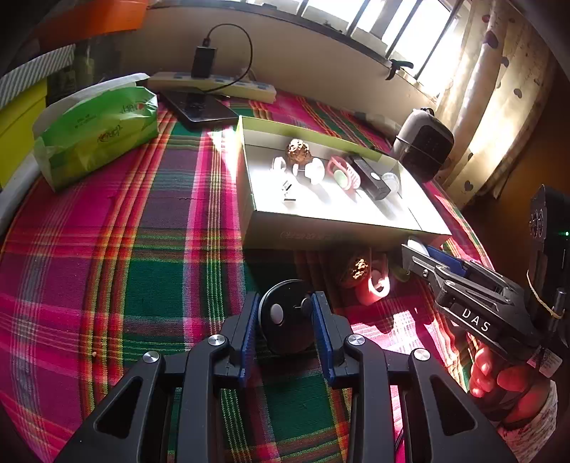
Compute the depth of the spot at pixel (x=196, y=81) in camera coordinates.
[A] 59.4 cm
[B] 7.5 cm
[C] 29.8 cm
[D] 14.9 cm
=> C
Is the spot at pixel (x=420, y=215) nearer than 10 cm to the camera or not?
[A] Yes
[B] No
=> B
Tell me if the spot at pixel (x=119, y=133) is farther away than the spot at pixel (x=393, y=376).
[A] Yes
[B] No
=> A
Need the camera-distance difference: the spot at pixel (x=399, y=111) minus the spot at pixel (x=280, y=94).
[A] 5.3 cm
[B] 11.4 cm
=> B
